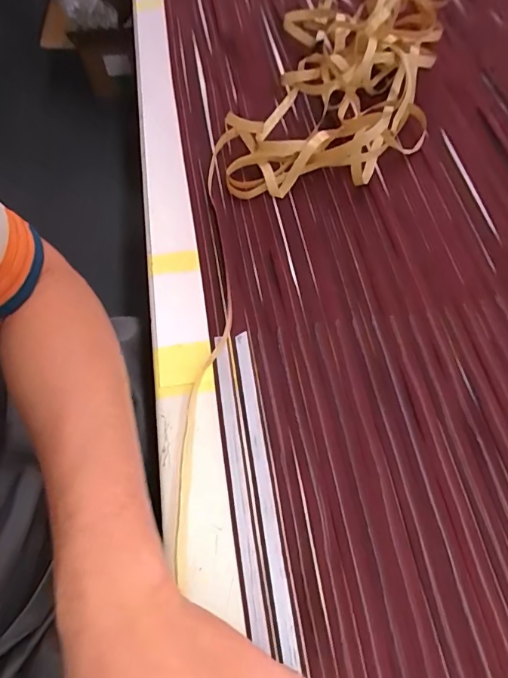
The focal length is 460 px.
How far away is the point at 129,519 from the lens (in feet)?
0.749

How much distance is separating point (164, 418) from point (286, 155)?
0.287 meters

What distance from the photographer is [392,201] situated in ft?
1.469

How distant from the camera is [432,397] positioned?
35.6 cm

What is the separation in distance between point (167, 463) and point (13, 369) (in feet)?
0.403

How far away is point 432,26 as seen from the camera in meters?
0.511

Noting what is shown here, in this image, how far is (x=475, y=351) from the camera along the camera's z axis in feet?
1.224

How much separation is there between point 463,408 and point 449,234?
0.167 metres

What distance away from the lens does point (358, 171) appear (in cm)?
45.9

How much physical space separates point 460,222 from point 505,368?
15.2 cm

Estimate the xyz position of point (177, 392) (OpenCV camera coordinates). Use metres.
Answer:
(-0.061, 0.043, 0.364)

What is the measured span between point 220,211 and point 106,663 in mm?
380

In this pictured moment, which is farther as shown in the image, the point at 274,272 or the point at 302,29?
the point at 302,29

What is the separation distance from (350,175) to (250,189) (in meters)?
0.101

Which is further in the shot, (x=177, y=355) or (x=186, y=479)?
(x=177, y=355)

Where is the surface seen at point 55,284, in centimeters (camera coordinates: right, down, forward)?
(-13.5, -3.7, 31.9)

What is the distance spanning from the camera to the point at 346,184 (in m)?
0.460

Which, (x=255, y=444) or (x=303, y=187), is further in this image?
(x=303, y=187)

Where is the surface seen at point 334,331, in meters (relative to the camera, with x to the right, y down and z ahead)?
(0.068, -0.006, 0.387)

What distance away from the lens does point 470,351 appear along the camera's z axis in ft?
1.225

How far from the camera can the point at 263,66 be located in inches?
21.68

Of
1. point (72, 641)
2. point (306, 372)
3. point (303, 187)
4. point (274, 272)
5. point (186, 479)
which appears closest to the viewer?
point (72, 641)

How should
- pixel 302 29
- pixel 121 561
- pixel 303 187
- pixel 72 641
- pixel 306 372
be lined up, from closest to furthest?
pixel 72 641 → pixel 121 561 → pixel 306 372 → pixel 303 187 → pixel 302 29
